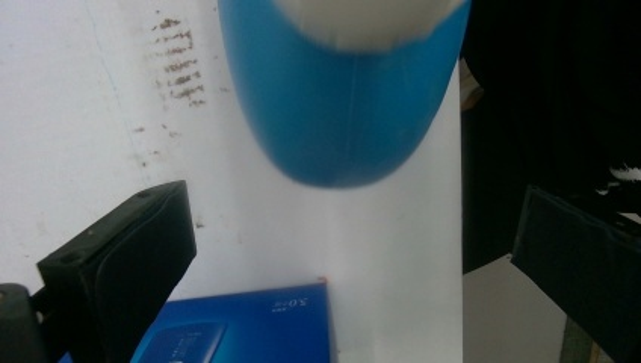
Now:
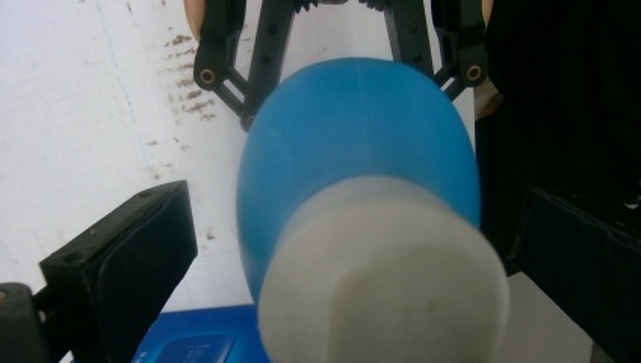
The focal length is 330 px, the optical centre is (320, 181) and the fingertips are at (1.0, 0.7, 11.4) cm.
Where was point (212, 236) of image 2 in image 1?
[201, 224]
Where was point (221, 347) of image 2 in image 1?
[212, 334]
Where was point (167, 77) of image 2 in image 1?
[154, 62]
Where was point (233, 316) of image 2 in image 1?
[224, 305]
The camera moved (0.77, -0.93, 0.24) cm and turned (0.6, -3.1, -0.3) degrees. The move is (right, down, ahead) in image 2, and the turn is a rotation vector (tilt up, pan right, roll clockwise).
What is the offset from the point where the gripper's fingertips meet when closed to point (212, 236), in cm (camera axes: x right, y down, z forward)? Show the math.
Same point in image 1: (201, 224)
Lens distortion: small
With the camera's turn undone = (201, 224) rotated by (-0.6, 3.1, 0.3) degrees = (220, 226)
Shift in y = 226 - 236 = -10 px
Pixels from centre = 226 - 181 = 45 px
Depth = (focal length * move down - pixels from centre * move ahead) / shift = (330 * (-0.93) - 45 * 0.24) / (-10) = (-306.9 - 10.8) / (-10) = -317.7 / (-10) = 31.8 cm
Right of the camera = (x - centre x) * depth / focal length = (212 - 320) * 31.8 / 330 = -10.4 cm
Down from the camera = (y - centre y) * depth / focal length = (236 - 181) * 31.8 / 330 = 5.3 cm
From the fingertips = (right, down, depth) - fingertips = (-10.4, 5.3, 31.8) - (1.0, 0.7, 11.4) = (-11.4, 4.6, 20.4) cm
Between the fingers? no
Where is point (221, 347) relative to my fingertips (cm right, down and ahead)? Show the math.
Same point in image 1: (212, 334)
Lens distortion: small
With the camera's turn undone = (212, 334) rotated by (-0.6, 3.1, 0.3) degrees = (230, 335)
Shift in y = 335 - 347 = -12 px
Pixels from centre = 335 - 181 = 154 px
Depth = (focal length * move down - pixels from centre * move ahead) / shift = (330 * (-0.93) - 154 * 0.24) / (-12) = (-306.9 - 36.96) / (-12) = -343.86 / (-12) = 28.7 cm
Right of the camera = (x - centre x) * depth / focal length = (221 - 320) * 28.7 / 330 = -8.6 cm
Down from the camera = (y - centre y) * depth / focal length = (347 - 181) * 28.7 / 330 = 14.4 cm
From the fingertips = (right, down, depth) - fingertips = (-8.6, 14.4, 28.7) - (1.0, 0.7, 11.4) = (-9.6, 13.7, 17.3) cm
Between the fingers? no
